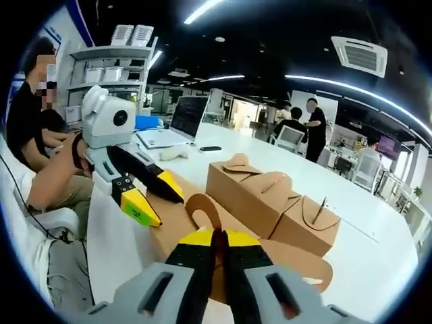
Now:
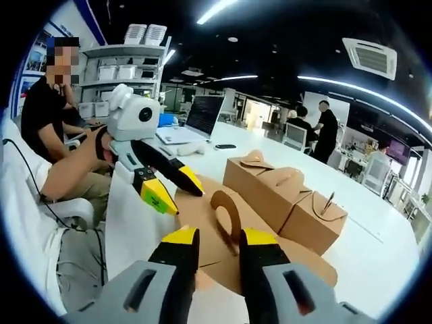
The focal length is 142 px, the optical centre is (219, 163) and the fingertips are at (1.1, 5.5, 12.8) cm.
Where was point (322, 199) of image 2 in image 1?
[313, 206]
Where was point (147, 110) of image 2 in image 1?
[122, 113]
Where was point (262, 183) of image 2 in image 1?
[247, 191]
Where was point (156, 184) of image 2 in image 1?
[135, 195]
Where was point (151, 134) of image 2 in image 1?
[128, 139]
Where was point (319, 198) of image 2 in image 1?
[310, 205]
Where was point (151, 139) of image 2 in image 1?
[128, 144]
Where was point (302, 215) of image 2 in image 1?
[290, 225]
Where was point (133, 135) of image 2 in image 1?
[108, 141]
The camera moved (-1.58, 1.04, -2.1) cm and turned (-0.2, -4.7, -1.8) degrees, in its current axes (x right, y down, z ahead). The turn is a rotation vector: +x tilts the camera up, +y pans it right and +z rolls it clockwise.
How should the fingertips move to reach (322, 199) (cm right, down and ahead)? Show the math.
In image 1: (313, 206)
Lens distortion: too large to triangulate
Depth by eye ≈ 20.8 cm
Right of the camera ≈ 19.2 cm
Down from the camera ≈ 6.8 cm
Offset = (right, down, depth) - fingertips = (19.2, 6.8, 20.8) - (1.1, 5.5, 12.8) = (18.1, 1.3, 8.0) cm
Would closing now pinch that exact spot? no
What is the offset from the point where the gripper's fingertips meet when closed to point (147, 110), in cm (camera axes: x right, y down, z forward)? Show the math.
In image 1: (122, 113)
Lens distortion: too large to triangulate
Depth by eye ≈ 17.3 cm
Right of the camera ≈ -10.2 cm
Down from the camera ≈ -7.5 cm
Offset = (right, down, depth) - fingertips = (-10.2, -7.5, 17.3) - (1.1, 5.5, 12.8) = (-11.3, -13.0, 4.5) cm
Would closing now pinch that exact spot? no
